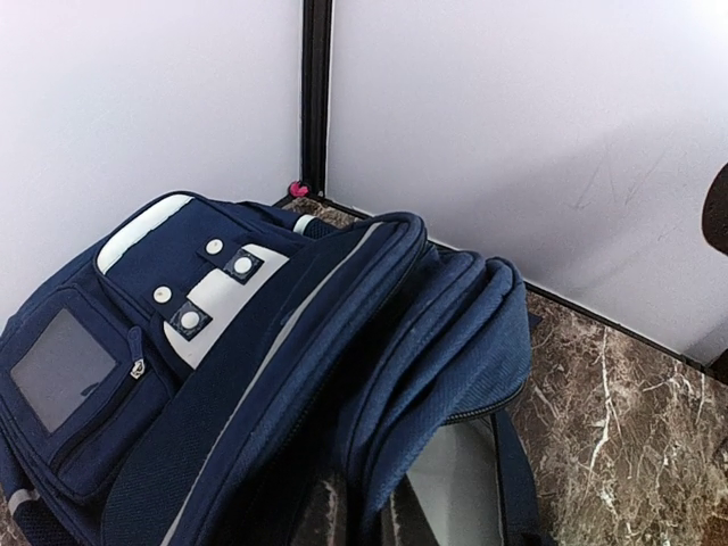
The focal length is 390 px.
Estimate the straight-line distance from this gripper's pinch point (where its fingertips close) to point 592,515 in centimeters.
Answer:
30.6

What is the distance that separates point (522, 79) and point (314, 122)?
0.311 m

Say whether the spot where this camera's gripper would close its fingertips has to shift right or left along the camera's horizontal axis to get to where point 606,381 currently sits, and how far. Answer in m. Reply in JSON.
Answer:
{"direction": "right", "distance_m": 0.277}

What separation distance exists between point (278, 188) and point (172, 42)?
29.9 cm

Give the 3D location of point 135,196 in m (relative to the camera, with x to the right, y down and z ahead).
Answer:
(-0.233, -0.083, 0.367)

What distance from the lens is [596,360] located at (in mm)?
381

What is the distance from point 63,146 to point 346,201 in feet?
1.501

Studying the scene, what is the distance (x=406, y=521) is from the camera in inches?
2.51

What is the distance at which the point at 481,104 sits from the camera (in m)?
0.441

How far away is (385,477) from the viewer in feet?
0.241

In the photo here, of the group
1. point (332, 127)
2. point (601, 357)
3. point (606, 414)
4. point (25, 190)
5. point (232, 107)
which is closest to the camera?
point (25, 190)

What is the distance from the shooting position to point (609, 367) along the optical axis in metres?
0.372

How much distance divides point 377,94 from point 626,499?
572 mm

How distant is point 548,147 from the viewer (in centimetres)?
42.3

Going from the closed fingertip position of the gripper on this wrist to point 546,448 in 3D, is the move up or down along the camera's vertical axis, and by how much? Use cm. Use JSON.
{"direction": "down", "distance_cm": 10.6}

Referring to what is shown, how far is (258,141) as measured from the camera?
50.9cm

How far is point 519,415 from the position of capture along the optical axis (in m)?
0.332

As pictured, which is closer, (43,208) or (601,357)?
(43,208)

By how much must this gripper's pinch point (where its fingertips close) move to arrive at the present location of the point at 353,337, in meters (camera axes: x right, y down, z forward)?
(-0.003, -0.038, 0.004)

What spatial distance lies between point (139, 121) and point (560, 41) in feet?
1.511

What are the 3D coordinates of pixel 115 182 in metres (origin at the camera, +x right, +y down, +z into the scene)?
(-0.241, -0.093, 0.337)

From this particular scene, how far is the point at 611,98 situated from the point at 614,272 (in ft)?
0.767

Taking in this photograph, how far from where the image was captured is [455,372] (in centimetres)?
8.9

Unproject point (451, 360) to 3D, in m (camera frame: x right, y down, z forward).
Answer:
(0.024, 0.021, 0.091)

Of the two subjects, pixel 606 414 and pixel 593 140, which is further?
pixel 593 140

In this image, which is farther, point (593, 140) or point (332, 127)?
point (332, 127)

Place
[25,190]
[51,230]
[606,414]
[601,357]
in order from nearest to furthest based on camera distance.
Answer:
[25,190]
[51,230]
[606,414]
[601,357]
